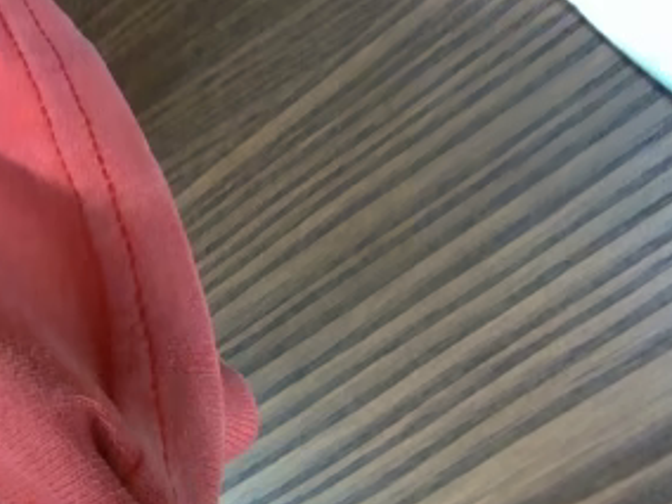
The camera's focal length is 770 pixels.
Along the viewing direction, how far away is the spot at pixel (353, 145) (cm)? Tell me briefly.
The spot at pixel (353, 145) lies at roughly 19.7 cm from the camera.

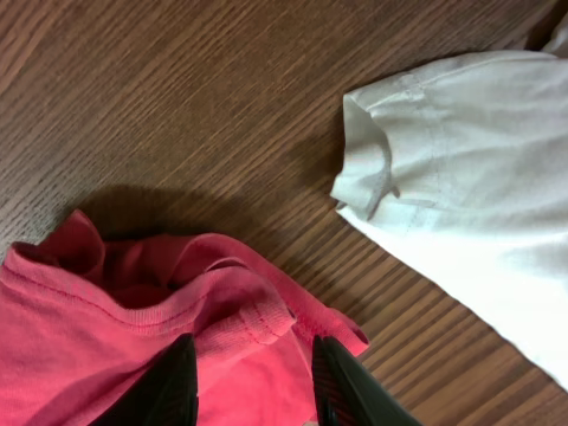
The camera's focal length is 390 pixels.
Along the viewing direction, how far away is the spot at pixel (52, 376) (cm)? Tell me briefly.
The spot at pixel (52, 376) lies at roughly 13.2 cm from the camera.

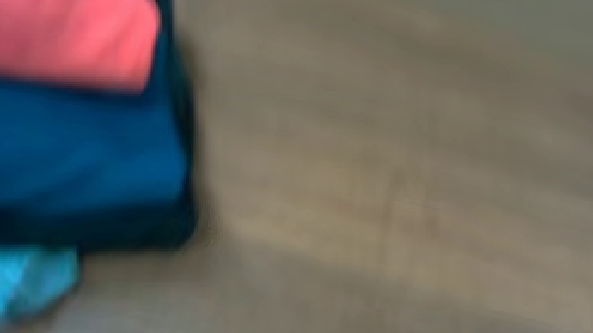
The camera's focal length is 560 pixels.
Along the viewing direction, how far away is the spot at pixel (112, 304) (cm)? Tell me briefly.
The spot at pixel (112, 304) lies at roughly 30.7 cm from the camera.

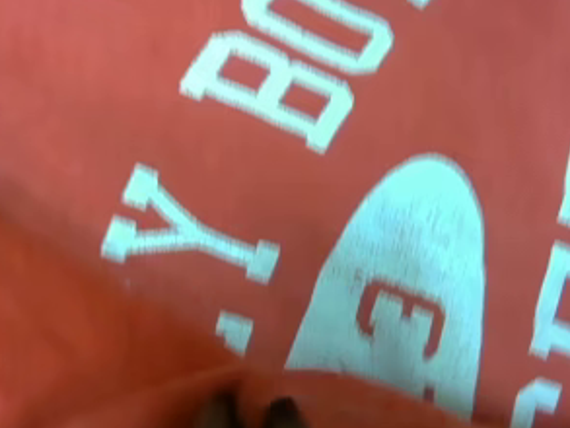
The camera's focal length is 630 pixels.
Along the viewing direction, how far away is the spot at pixel (273, 72) (cm)? Tell me briefly.
The spot at pixel (273, 72) lies at roughly 16.6 cm from the camera.

